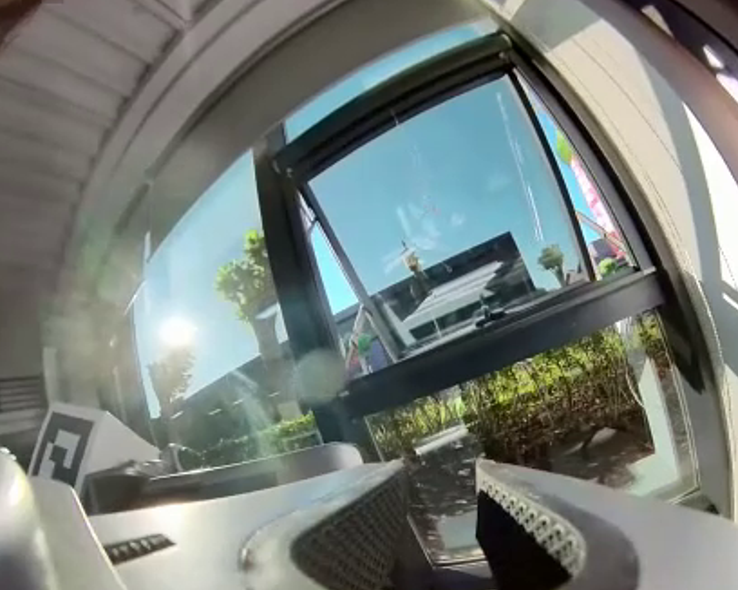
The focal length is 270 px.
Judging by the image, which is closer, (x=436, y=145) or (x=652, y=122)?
(x=652, y=122)

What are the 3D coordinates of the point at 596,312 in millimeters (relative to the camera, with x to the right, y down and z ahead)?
(487, 26, 460)

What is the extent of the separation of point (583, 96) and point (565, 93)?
0.184 ft

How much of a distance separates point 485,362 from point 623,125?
24.53 inches

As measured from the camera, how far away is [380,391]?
706mm

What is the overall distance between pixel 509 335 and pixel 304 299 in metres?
0.580

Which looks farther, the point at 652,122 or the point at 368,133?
the point at 368,133

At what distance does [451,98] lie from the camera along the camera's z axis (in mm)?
820

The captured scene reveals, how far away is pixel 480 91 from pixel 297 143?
0.650 metres

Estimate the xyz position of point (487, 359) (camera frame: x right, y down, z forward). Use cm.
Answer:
(27.1, 14.9, 57.9)

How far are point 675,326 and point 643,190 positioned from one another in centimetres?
32.3

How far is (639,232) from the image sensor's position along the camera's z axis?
0.412 meters

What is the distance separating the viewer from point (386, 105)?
0.831m

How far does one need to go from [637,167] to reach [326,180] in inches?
38.32

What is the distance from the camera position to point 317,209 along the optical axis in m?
1.050

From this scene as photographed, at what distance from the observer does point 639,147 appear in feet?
1.150

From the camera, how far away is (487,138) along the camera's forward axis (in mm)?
790

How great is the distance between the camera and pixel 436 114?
84.4 centimetres

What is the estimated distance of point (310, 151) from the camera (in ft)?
3.077

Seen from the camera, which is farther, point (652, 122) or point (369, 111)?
point (369, 111)

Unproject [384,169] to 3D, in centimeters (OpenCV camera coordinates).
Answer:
(4.0, -44.2, 94.3)
